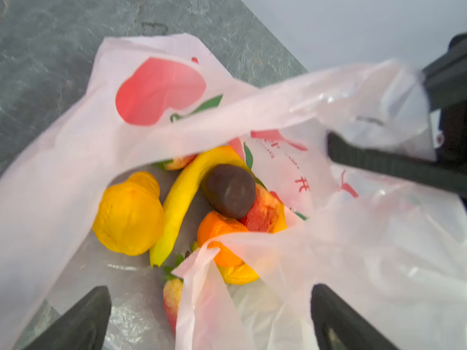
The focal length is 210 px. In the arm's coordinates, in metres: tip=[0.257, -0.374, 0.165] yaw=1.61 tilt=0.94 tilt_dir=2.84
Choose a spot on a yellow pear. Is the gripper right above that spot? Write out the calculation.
Yellow pear: pixel (129, 214)
Going straight down, the gripper lands at: (146, 284)
Error right in the image ≈ -0.030 m
Error up in the image ≈ 0.049 m
Image right, in the arm's axes = (cos(yaw), sin(yaw)) = (cos(1.61), sin(1.61)) = (-0.039, 0.999)
Image up, in the arm's axes = (-sin(yaw), cos(yaw)) = (-0.999, -0.039)
Move = error right * image right + error up * image up = -0.030 * (-0.039, 0.999) + 0.049 * (-0.999, -0.039) = (-0.048, -0.032) m
Goal = tip + move = (0.257, -0.374) + (-0.048, -0.032) = (0.209, -0.406) m
Length of the move = sqrt((-0.048)^2 + (-0.032)^2) = 0.058 m
Lined up (within 0.02 m)? 0.058 >= 0.02, so no
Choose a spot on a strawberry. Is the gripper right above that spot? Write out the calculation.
Strawberry: pixel (173, 299)
Going straight down, the gripper lands at: (146, 284)
Error right in the image ≈ 0.022 m
Error up in the image ≈ -0.012 m
Image right, in the arm's axes = (cos(yaw), sin(yaw)) = (cos(1.61), sin(1.61)) = (-0.039, 0.999)
Image up, in the arm's axes = (-sin(yaw), cos(yaw)) = (-0.999, -0.039)
Move = error right * image right + error up * image up = 0.022 * (-0.039, 0.999) + (-0.012) * (-0.999, -0.039) = (0.011, 0.022) m
Goal = tip + move = (0.257, -0.374) + (0.011, 0.022) = (0.268, -0.352) m
Length of the move = sqrt(0.011^2 + 0.022^2) = 0.025 m
Lined up (within 0.02 m)? 0.025 >= 0.02, so no
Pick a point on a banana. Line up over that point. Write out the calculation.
Banana: pixel (184, 194)
Going straight down, the gripper lands at: (146, 284)
Error right in the image ≈ 0.025 m
Error up in the image ≈ 0.081 m
Image right, in the arm's axes = (cos(yaw), sin(yaw)) = (cos(1.61), sin(1.61)) = (-0.039, 0.999)
Image up, in the arm's axes = (-sin(yaw), cos(yaw)) = (-0.999, -0.039)
Move = error right * image right + error up * image up = 0.025 * (-0.039, 0.999) + 0.081 * (-0.999, -0.039) = (-0.082, 0.022) m
Goal = tip + move = (0.257, -0.374) + (-0.082, 0.022) = (0.175, -0.352) m
Length of the move = sqrt((-0.082)^2 + 0.022^2) = 0.085 m
Lined up before moving (within 0.02 m)? 0.085 >= 0.02, so no
